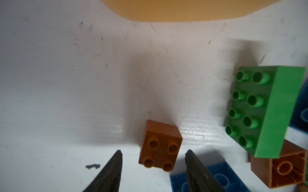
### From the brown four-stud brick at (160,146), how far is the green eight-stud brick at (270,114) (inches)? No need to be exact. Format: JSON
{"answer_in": 3}

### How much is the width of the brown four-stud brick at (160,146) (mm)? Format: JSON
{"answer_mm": 30}

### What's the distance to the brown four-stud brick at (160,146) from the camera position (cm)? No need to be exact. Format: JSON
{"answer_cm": 9}

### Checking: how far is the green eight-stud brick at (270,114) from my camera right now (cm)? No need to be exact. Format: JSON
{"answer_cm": 8}

